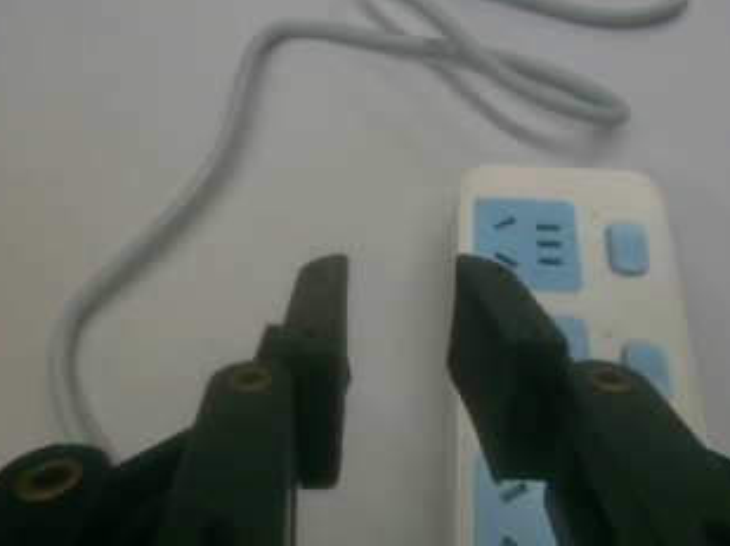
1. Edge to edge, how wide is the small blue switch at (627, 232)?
1.2 cm
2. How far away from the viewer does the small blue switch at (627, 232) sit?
16.9 cm
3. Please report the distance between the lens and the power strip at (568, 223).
17.3 cm
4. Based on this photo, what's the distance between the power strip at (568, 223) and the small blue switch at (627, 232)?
1.9 cm
